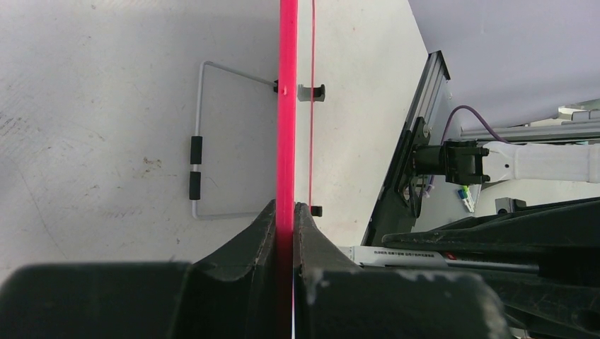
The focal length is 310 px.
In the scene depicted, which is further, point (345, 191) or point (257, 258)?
point (345, 191)

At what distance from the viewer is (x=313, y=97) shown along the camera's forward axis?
1.254 feet

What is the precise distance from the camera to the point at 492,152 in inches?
20.40

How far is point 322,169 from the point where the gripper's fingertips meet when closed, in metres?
0.290

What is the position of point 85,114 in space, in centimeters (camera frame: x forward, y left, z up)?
(22.8, 16.0, 4.5)

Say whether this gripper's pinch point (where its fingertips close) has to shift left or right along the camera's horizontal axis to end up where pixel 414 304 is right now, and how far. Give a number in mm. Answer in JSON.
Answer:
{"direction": "right", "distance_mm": 17}

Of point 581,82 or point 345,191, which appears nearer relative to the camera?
point 345,191

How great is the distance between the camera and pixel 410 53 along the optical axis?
64.4cm

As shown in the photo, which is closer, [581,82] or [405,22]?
[405,22]

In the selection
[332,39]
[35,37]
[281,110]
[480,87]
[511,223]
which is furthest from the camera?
[480,87]

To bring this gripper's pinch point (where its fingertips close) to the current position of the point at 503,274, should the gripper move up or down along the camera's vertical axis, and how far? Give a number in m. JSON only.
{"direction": "down", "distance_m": 0.029}

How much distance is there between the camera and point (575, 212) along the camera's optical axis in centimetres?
13.1

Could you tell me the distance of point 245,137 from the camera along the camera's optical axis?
0.337 metres

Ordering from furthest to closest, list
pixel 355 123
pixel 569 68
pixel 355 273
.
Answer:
pixel 569 68, pixel 355 123, pixel 355 273

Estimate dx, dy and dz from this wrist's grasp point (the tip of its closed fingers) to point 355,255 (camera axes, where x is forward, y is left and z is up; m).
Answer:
(0.004, -0.034, -0.024)

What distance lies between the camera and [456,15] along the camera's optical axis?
2.174 ft

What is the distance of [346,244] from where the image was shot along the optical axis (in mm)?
484

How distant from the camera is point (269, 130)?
1.195ft

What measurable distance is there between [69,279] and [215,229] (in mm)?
288

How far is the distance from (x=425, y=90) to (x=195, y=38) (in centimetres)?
57.1

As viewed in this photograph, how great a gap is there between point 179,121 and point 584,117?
935 millimetres

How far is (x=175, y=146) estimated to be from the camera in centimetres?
28.0

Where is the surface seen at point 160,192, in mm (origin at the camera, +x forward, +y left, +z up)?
(270, 122, -17)

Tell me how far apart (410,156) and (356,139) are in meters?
0.183

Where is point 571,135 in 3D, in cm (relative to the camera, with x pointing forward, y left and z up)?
(74.5, -67.3, 9.2)

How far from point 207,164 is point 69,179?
0.373 feet

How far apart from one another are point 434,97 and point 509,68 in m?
0.180
